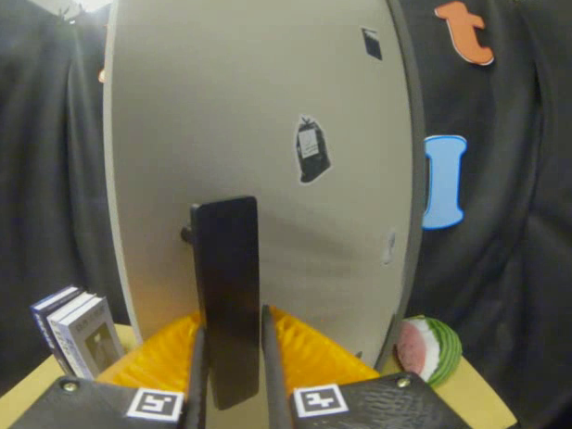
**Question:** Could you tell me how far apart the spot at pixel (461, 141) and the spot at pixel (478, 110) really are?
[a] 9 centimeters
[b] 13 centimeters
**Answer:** [b] 13 centimeters

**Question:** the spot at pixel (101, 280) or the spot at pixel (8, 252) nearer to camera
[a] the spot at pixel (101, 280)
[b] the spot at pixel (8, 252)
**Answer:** [b] the spot at pixel (8, 252)

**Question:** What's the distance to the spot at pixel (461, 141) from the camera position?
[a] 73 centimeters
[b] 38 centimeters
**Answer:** [a] 73 centimeters

